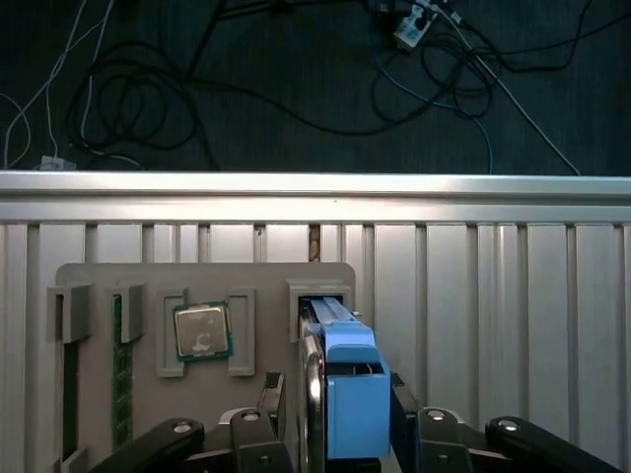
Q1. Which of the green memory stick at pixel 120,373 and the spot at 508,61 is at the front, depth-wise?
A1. the green memory stick at pixel 120,373

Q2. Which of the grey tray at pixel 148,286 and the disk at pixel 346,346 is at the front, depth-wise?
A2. the disk

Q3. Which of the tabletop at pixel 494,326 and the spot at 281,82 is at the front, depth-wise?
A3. the tabletop at pixel 494,326

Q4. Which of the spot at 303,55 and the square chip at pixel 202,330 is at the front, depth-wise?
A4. the square chip at pixel 202,330

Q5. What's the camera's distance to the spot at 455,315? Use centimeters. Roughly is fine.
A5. 30 centimeters

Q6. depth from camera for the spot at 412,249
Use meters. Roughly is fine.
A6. 0.30 meters

